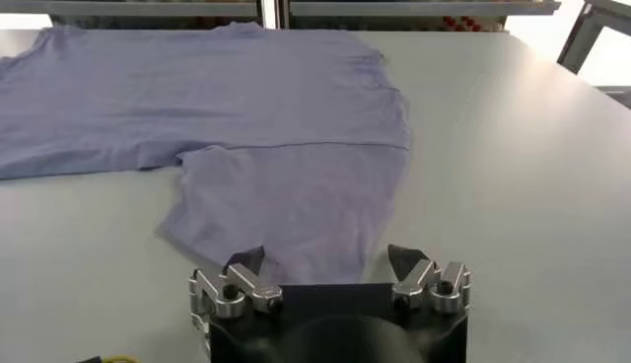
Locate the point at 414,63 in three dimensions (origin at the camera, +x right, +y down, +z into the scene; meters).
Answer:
(0.141, -0.180, 0.482)

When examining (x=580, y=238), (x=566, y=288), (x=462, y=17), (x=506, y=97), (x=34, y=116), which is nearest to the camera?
(x=566, y=288)

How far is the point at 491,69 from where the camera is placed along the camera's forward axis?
47.8cm

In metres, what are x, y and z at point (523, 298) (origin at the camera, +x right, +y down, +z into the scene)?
(0.133, 0.074, 0.212)

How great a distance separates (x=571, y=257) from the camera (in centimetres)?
23.6

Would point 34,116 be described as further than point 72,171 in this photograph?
Yes

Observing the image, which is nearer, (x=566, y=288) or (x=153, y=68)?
(x=566, y=288)

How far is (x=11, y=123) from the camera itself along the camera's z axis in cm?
33.3

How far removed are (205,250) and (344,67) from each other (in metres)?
0.34

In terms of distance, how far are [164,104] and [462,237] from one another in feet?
1.12

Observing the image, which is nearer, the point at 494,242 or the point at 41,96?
the point at 494,242

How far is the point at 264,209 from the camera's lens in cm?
25.7

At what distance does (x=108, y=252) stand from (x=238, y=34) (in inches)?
17.07

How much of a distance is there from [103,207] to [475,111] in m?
0.39

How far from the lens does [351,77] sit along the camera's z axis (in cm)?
44.1

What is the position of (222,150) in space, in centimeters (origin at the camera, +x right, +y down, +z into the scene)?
(-9.3, -3.3, 31.4)

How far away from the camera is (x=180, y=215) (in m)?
0.25

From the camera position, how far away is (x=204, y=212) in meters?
0.25

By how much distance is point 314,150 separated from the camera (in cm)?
32.0

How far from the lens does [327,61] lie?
473 millimetres

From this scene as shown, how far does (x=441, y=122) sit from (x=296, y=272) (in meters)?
0.25

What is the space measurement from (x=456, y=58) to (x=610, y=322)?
41.0 centimetres

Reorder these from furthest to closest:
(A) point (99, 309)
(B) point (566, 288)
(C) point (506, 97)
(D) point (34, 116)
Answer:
(C) point (506, 97) → (D) point (34, 116) → (B) point (566, 288) → (A) point (99, 309)
